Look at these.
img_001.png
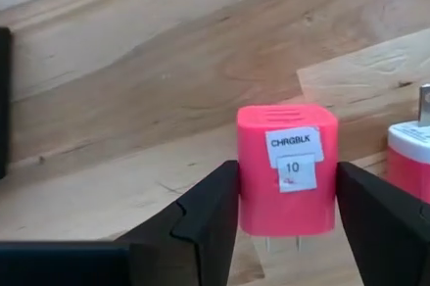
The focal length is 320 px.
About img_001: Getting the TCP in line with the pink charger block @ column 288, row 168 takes 0.0 inches right and 0.3 inches up.
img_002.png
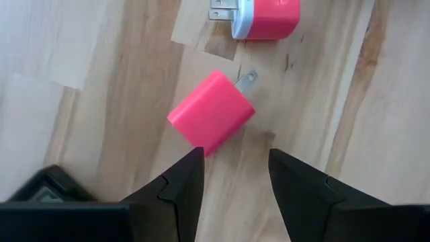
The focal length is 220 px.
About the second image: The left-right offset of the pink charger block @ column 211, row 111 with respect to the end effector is 0.5 inches left.
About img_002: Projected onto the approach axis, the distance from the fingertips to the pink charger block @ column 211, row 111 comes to 0.9 inches.
